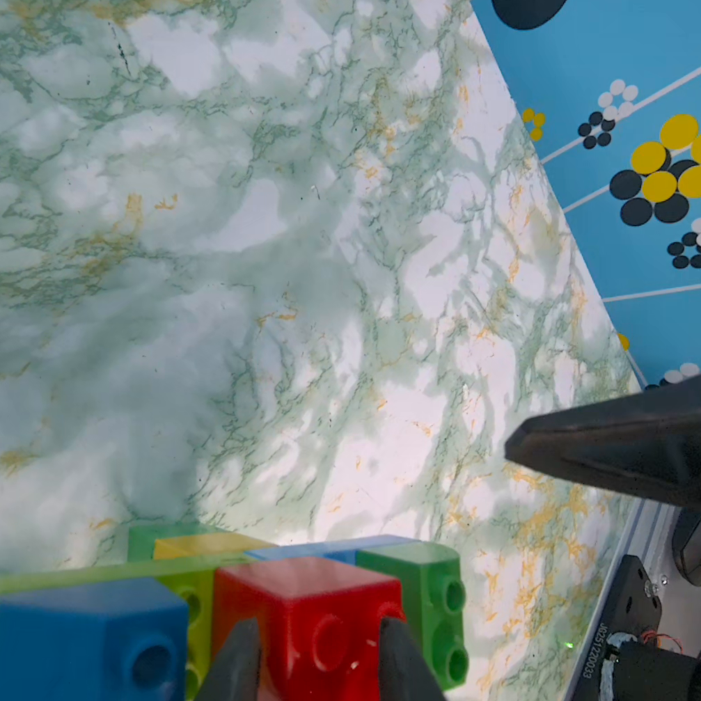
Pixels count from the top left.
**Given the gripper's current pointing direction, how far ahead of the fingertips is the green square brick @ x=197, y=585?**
1.7 cm

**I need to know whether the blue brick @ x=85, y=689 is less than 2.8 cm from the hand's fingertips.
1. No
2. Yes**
1.

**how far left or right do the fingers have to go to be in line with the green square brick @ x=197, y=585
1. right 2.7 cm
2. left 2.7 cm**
2.

